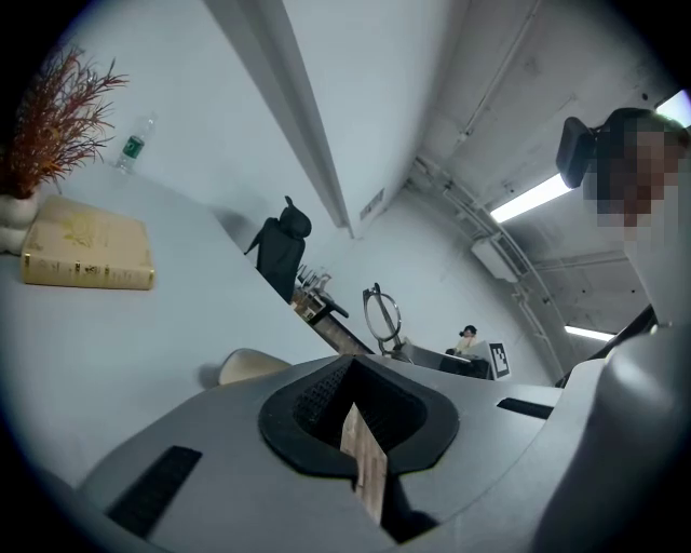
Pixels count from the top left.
Distance from the case at (x=252, y=368) to pixel (x=436, y=238)?
1) 5.9 ft
2) 11.2 ft
=> 2)
How long would a straight line from pixel (x=275, y=282) to pixel (x=371, y=351) be?
1) 8.8 ft
2) 4.3 ft
=> 1)
Could you estimate how far the case at (x=252, y=368) is from the camera?
1) 0.7 ft
2) 0.3 ft
3) 0.5 ft
=> 1)
What's the distance from my viewpoint to pixel (x=436, y=238)?
1) 20.1 ft
2) 9.6 ft
3) 4.6 ft
=> 2)
How far off is pixel (x=446, y=258) from whoever took this picture?
1) 2.5 ft
2) 6.1 ft
3) 9.6 ft
4) 3.9 ft
=> 3)
Tell me the distance from the camera to pixel (x=351, y=153).
1) 5.7 ft
2) 1.3 ft
3) 3.5 ft
4) 2.1 ft
=> 3)
